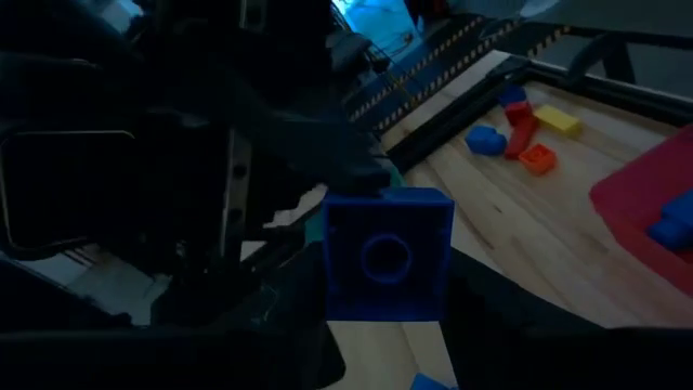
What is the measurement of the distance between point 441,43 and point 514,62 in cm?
284.6

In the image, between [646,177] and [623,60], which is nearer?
[646,177]

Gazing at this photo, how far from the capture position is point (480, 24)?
2.96 metres

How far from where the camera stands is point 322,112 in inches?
4.61

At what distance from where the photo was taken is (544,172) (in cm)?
45.5

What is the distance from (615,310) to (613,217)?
83 mm

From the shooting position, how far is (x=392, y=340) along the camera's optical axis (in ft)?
1.40

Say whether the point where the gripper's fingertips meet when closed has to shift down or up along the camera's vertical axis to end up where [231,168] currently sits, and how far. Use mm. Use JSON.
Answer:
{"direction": "up", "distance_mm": 30}

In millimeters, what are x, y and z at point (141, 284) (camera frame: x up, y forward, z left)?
(-829, 3296, 1967)

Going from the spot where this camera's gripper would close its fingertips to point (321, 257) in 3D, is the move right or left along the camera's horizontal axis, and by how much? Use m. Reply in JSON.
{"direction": "left", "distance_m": 0.018}

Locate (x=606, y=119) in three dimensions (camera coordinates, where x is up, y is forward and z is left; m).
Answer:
(0.100, 0.452, -0.335)

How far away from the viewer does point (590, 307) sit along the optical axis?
0.32 m

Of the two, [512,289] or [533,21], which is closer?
[512,289]

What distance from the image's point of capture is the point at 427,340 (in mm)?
399

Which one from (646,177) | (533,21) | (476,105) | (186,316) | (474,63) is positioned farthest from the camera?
(533,21)

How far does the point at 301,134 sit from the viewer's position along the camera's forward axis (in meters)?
0.10

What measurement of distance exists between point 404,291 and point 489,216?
413mm

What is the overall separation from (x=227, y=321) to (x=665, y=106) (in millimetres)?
523

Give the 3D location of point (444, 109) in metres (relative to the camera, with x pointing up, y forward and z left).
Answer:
(0.167, 0.675, -0.183)

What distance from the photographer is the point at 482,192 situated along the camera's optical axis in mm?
501

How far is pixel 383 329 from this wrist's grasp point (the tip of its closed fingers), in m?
0.37

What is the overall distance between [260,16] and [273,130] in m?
0.07

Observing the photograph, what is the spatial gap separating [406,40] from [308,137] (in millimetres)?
3858

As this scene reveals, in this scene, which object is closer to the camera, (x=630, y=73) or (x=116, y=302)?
(x=630, y=73)

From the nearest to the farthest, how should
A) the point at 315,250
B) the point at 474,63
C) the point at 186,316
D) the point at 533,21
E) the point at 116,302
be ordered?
the point at 315,250 → the point at 186,316 → the point at 474,63 → the point at 533,21 → the point at 116,302

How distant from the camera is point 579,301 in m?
0.33

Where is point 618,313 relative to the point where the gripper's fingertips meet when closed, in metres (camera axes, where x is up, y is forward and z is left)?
(-0.084, 0.196, -0.226)
